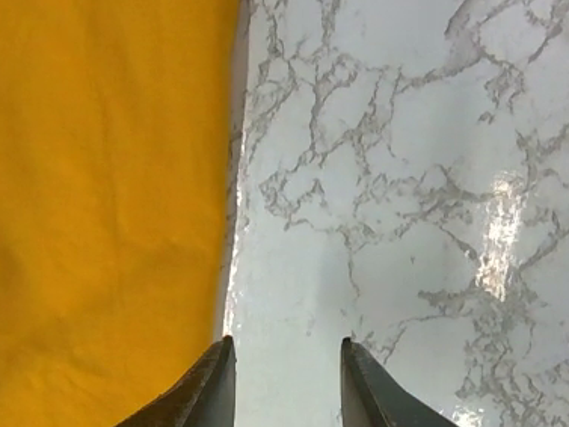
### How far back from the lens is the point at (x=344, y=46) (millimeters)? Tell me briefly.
The distance between the lens and the point at (x=344, y=46) is 178mm.

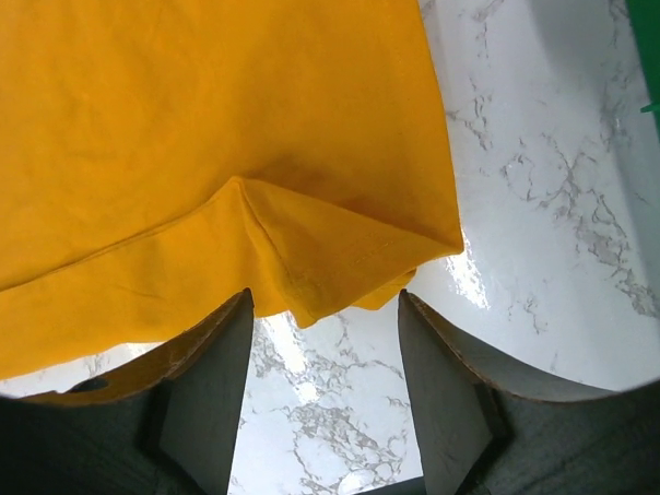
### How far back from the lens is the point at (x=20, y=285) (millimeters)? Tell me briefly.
The distance between the lens and the point at (x=20, y=285) is 223mm.

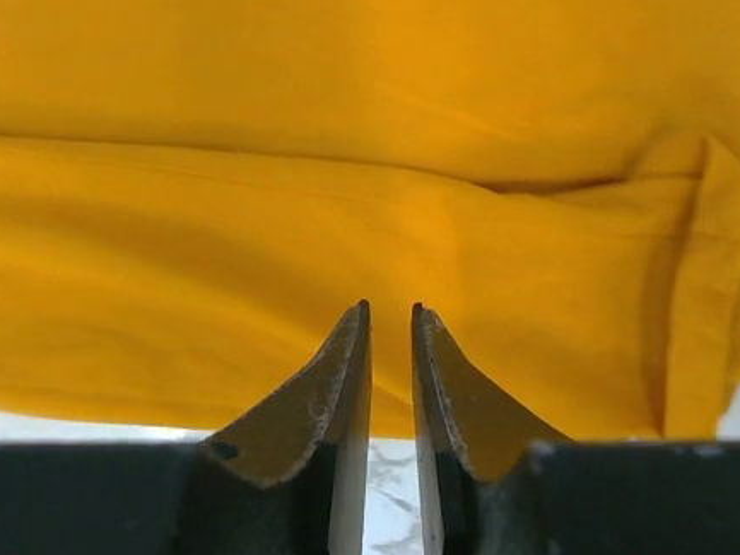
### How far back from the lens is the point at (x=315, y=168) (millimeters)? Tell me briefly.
The distance between the lens and the point at (x=315, y=168) is 247mm.

